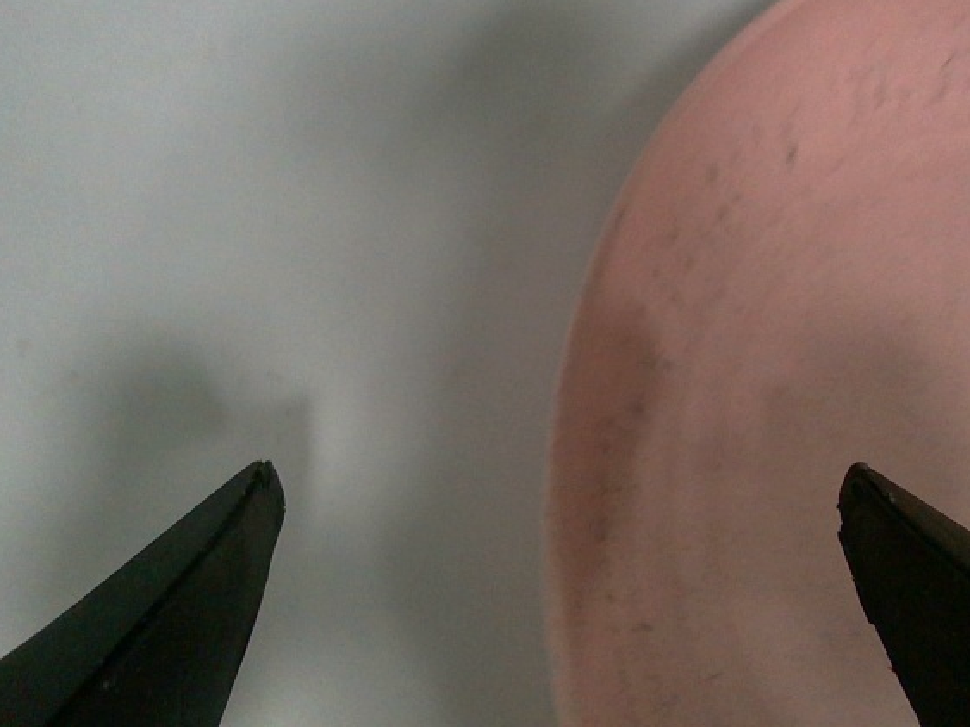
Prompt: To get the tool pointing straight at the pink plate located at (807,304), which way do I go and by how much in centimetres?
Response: right by 5.4 and up by 0.6

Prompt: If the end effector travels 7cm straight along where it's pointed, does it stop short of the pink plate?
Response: Nope

